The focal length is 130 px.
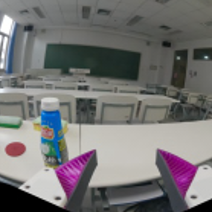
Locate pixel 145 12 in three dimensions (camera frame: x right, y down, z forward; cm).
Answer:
(112.7, -292.4, 330.1)

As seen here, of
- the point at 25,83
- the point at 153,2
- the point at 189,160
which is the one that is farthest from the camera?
the point at 153,2

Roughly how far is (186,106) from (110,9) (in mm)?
3760

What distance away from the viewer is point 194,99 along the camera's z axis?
125.53 inches

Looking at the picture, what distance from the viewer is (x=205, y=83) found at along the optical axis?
4370mm

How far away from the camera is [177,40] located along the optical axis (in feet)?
18.18

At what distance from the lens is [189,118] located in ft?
12.43

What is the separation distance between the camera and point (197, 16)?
95.19 inches

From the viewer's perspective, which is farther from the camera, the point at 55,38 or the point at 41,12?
the point at 55,38

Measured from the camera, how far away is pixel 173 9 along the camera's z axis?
2619 millimetres

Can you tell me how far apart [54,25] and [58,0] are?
2710 millimetres

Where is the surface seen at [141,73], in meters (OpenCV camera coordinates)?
(1.880, -1.751, 6.951)

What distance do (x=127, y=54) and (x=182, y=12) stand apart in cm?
398.3

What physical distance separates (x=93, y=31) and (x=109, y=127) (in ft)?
21.09

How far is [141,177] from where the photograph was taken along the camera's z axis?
0.34m

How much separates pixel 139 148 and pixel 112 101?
90.9 centimetres

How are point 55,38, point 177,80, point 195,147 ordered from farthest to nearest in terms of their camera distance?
point 177,80, point 55,38, point 195,147

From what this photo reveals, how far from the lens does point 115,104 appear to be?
139.8 cm

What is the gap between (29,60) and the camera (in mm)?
5598

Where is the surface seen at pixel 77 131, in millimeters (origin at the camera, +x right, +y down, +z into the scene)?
(-137, 119, 605)

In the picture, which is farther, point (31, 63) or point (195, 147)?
point (31, 63)

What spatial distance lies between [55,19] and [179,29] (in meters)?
5.00
